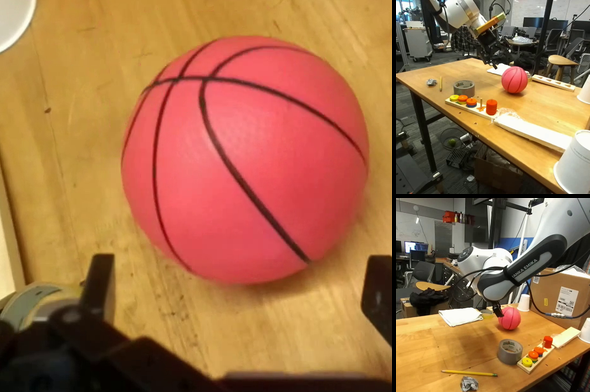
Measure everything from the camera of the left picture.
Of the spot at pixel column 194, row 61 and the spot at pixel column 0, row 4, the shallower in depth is the spot at pixel column 194, row 61.
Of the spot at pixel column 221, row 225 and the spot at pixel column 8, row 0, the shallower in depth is the spot at pixel column 221, row 225.
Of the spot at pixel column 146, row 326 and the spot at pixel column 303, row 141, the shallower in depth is the spot at pixel column 303, row 141.
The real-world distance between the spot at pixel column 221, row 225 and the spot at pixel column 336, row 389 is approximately 10.9 cm.
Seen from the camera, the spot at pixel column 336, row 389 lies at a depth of 9.6 cm.
